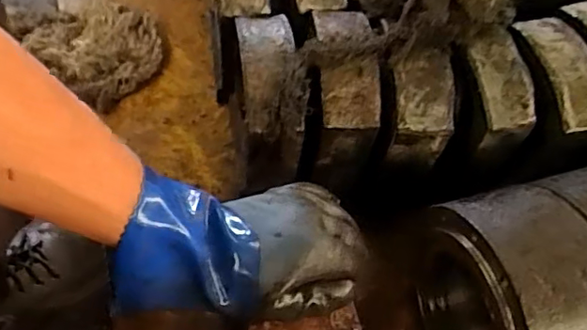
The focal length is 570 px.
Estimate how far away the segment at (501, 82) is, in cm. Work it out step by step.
Endpoints: (494, 28), (507, 150)
True size ≈ 13.2 cm
Apparent size = √((507 − 494)² + (150 − 28)²) = 123 px
Distance from the camera = focal length × true size / apparent size = 570 × 13.2 / 123 = 61.2 cm
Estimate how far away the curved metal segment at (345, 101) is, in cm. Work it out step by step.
Endpoints: (347, 11), (345, 191)
True size ≈ 20.6 cm
Apparent size = √((347 − 345)² + (191 − 11)²) = 180 px
Distance from the camera = focal length × true size / apparent size = 570 × 20.6 / 180 = 65.2 cm
